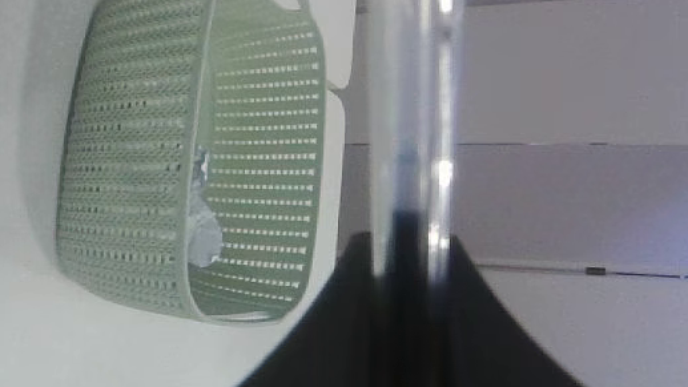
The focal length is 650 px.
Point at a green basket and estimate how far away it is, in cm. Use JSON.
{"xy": [184, 40], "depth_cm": 34.6}
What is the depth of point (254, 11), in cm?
45.1
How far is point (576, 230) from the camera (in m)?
1.59
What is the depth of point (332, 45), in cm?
72.5
